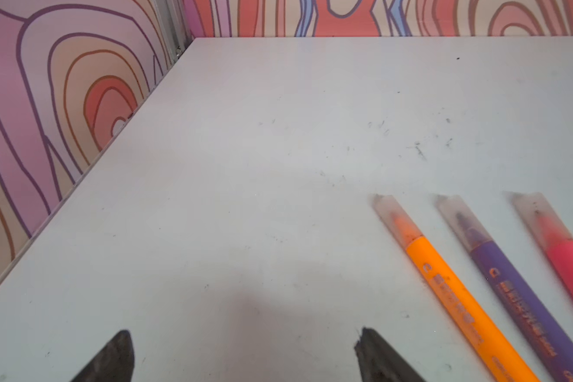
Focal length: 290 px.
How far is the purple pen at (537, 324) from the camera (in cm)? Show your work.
True span ≈ 1.8 cm
Edge pixels: (523, 335), (551, 315)
Apparent span = √((551 - 523)² + (335 - 315)²) = 34 px
Distance = focal length · true span / apparent span = 290 · 1.8 / 34 = 15.4 cm
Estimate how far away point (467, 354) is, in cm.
15.6
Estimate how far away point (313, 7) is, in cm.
42.5
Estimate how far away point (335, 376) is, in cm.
15.9
